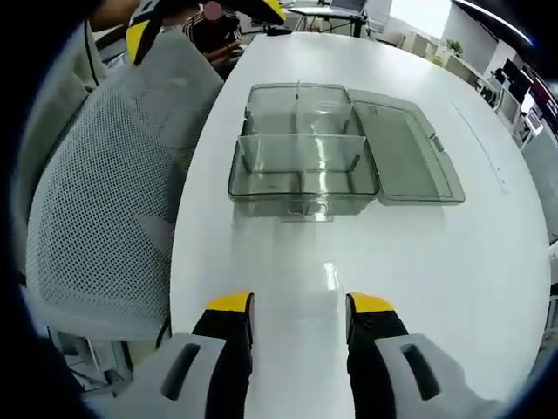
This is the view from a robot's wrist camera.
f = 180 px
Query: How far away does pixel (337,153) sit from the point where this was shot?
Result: Close to 16.4 cm.
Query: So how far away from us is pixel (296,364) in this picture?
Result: About 12.0 cm.
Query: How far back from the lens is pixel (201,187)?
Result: That's 18.7 cm.
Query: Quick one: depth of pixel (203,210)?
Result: Maybe 17.6 cm.
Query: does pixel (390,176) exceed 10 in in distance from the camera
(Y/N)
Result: N
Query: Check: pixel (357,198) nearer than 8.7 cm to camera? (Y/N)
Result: N
